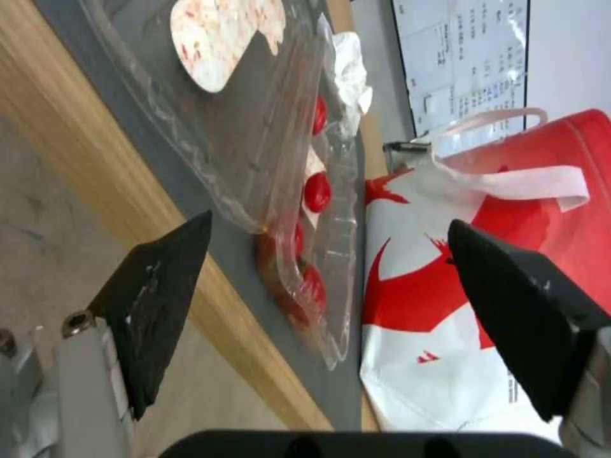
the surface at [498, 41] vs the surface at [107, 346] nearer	The surface at [107, 346]
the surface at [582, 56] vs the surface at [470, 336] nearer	The surface at [470, 336]
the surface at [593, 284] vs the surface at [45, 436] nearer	The surface at [45, 436]
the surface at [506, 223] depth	13 in
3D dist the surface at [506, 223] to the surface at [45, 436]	14 in
